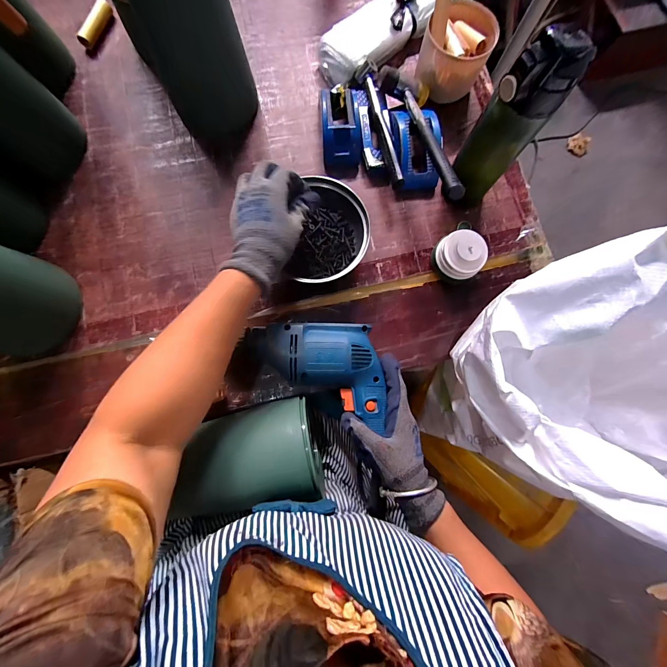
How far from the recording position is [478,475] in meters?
0.576

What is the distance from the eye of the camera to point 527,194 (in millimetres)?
510

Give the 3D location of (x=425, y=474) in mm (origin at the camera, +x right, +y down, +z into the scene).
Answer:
(109, 167, 361)

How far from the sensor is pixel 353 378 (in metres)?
0.402

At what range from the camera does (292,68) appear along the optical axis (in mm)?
535

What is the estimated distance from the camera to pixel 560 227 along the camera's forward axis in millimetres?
1519

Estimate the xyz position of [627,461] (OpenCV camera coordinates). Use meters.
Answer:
(0.295, 0.129, 0.308)

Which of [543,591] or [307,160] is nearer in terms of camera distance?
[307,160]

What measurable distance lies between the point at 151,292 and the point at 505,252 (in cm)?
55.2

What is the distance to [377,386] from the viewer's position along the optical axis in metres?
0.401

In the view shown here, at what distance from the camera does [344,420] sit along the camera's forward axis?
1.283 ft

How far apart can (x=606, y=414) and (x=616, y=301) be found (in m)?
0.163

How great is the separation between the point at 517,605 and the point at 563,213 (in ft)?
5.866

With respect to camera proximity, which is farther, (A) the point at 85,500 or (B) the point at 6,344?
(B) the point at 6,344

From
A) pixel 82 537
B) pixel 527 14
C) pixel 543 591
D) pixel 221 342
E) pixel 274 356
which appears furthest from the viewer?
pixel 543 591

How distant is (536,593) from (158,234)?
146.0cm

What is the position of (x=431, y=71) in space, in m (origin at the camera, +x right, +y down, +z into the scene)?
(0.157, -0.419, 0.489)

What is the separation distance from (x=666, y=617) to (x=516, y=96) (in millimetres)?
1649

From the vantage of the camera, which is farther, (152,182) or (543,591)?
(543,591)

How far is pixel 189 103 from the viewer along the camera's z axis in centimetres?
46.3

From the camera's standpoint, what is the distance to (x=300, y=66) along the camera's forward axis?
21.13 inches

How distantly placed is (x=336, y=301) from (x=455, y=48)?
42.7 cm

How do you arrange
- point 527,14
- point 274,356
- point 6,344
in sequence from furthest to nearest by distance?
point 527,14 → point 6,344 → point 274,356
